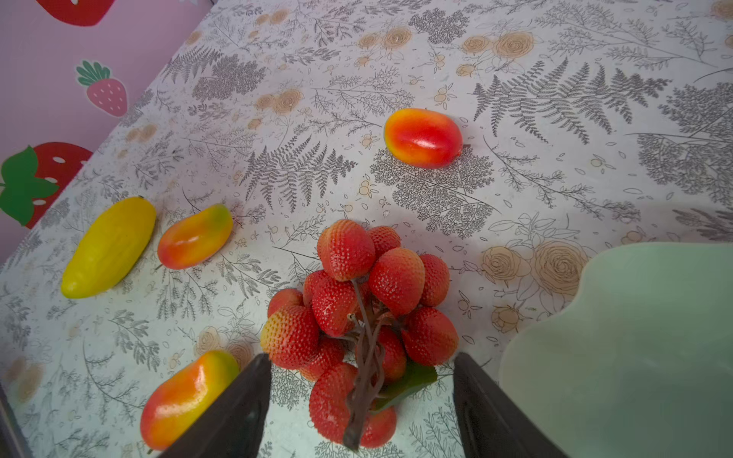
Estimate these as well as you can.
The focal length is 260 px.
Gust hitting the pale green fruit bowl at (642, 341) on its outward-facing side: would it move left or right in the photo? -> left
To tow the yellow mango at (109, 245) toward the nearer side edge of the picture, do you pull it left? -> yes
